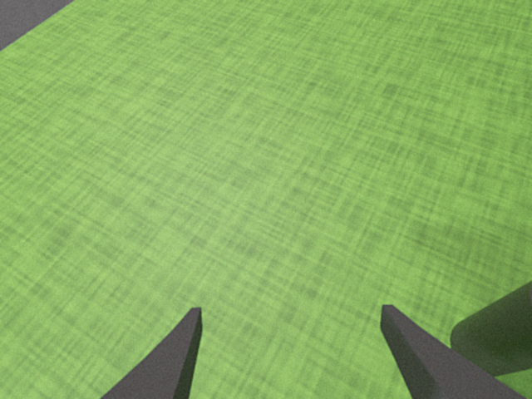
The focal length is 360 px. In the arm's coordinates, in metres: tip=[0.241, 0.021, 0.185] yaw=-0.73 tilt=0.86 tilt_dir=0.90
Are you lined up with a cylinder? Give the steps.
Cylinder: at (498, 334)
Going straight down, the gripper lands at: (289, 357)
Offset right in the picture ~ 0.082 m
Offset up in the picture ~ 0.000 m
Picture right, in the arm's axes = (cos(yaw), sin(yaw)) = (cos(-0.73), sin(-0.73)) = (0.745, -0.667)
Picture up, in the arm's axes = (-sin(yaw), cos(yaw)) = (0.667, 0.745)
Move = offset right * picture right + offset up * picture up = 0.082 * (0.745, -0.667) + 0.000 * (0.667, 0.745) = (0.061, -0.055) m
Target = tip + move = (0.241, 0.021) + (0.061, -0.055) = (0.302, -0.034) m
Distance to move = sqrt(0.061**2 + (-0.055)**2) = 0.082 m
Lined up (within 0.02 m)? 0.082 >= 0.02, so no
